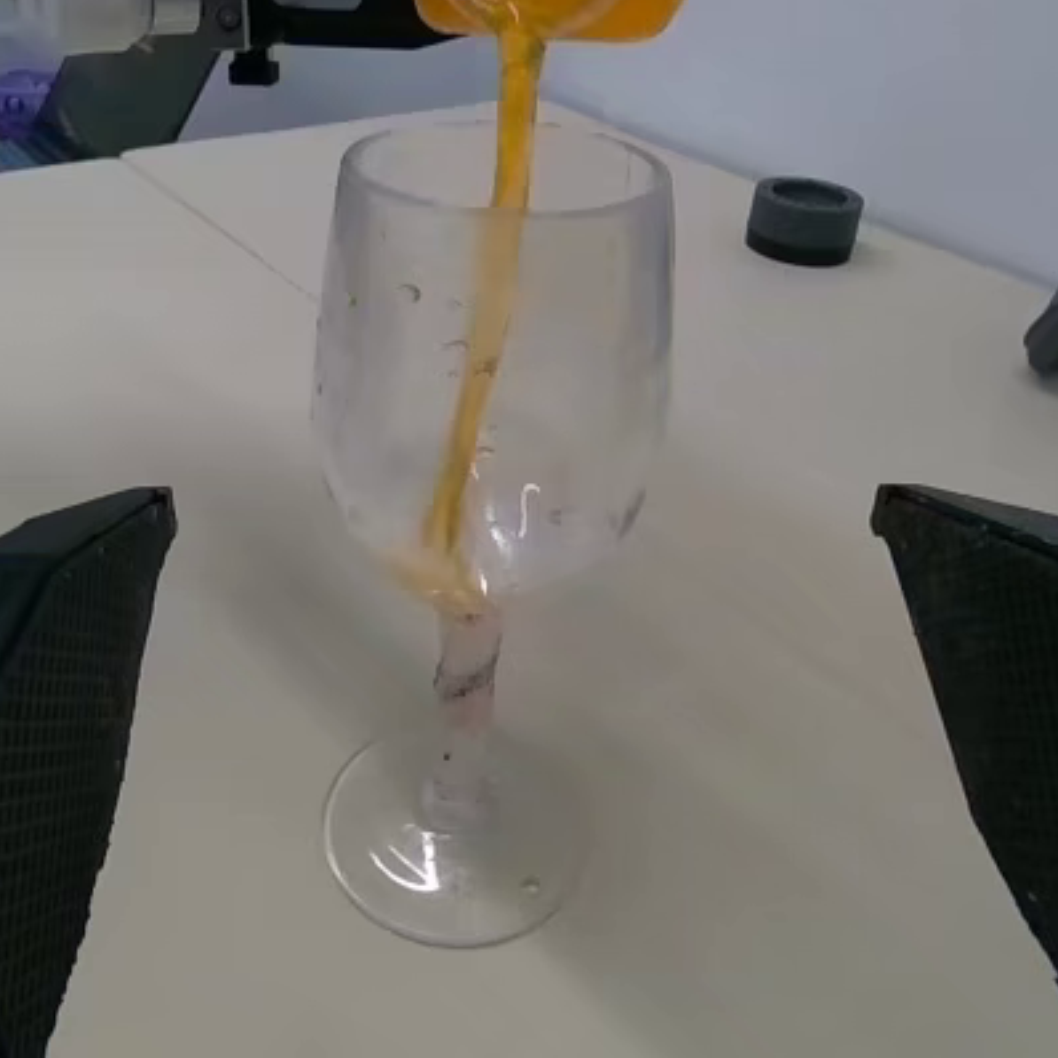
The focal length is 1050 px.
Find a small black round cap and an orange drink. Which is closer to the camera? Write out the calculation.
Small black round cap: at (809, 219), depth: about 63.8 cm
Orange drink: at (511, 134), depth: about 18.2 cm
Compare the depths: 18.2 < 63.8
Closer: orange drink
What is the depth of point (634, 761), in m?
0.300
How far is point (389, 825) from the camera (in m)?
0.276
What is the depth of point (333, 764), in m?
0.292
